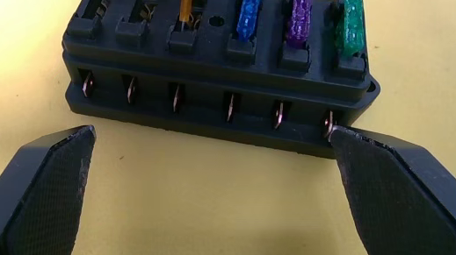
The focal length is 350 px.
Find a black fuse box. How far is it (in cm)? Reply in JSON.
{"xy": [142, 70], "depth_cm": 10.9}
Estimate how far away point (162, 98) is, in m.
0.118
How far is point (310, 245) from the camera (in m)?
0.098
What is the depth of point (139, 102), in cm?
11.9
